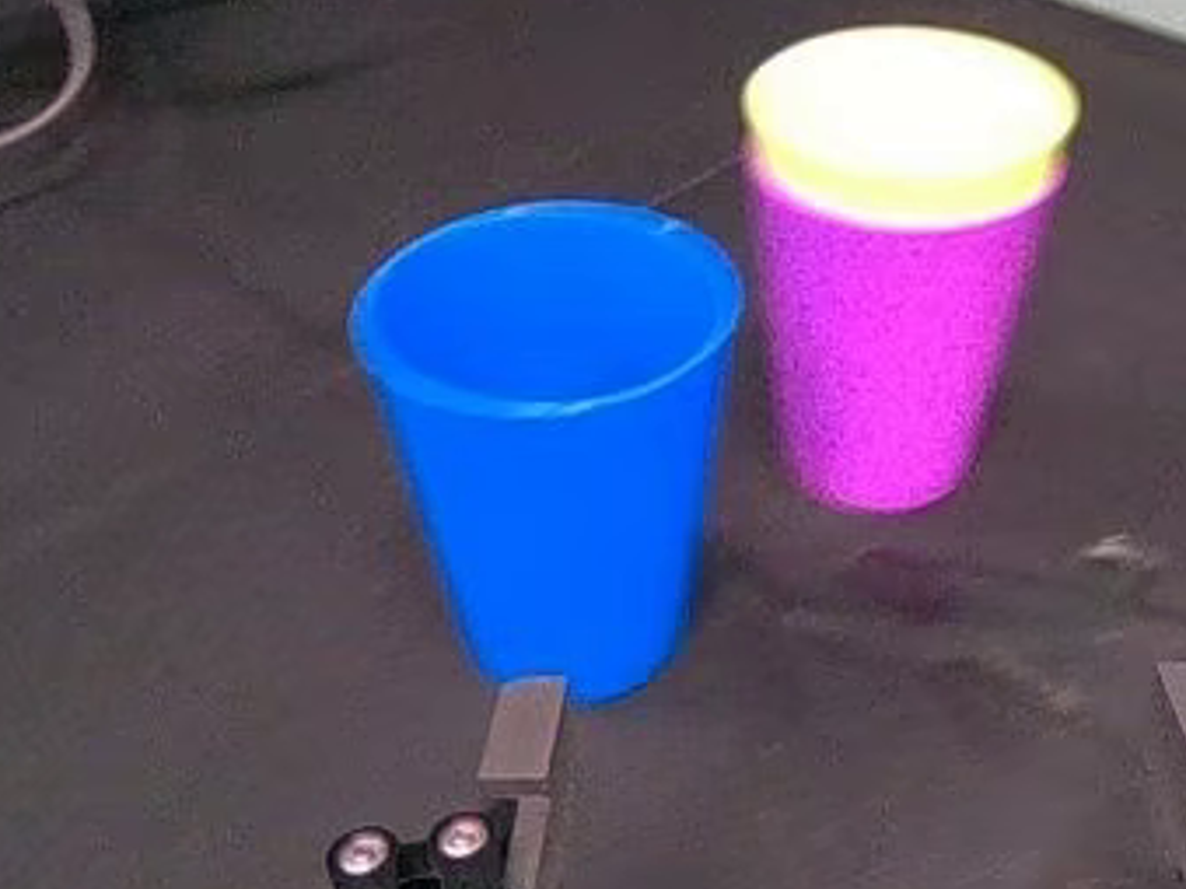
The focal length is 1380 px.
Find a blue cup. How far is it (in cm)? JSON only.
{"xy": [558, 425], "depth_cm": 21.3}
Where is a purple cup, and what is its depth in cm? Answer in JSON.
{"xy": [893, 351], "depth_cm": 27.9}
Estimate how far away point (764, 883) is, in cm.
24.1
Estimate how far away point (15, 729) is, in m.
0.262
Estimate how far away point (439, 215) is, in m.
0.416
